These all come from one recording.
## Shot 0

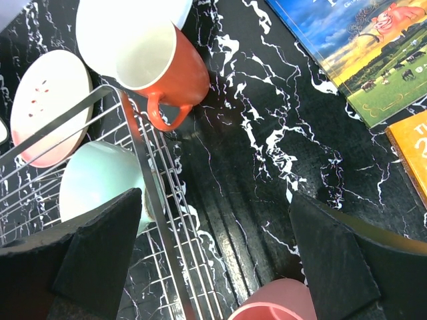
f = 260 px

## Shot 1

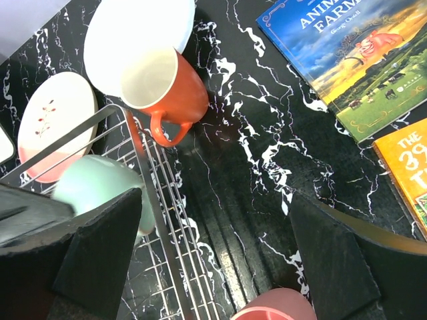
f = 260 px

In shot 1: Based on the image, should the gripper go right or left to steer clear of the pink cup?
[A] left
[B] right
A
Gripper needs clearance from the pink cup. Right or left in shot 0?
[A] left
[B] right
A
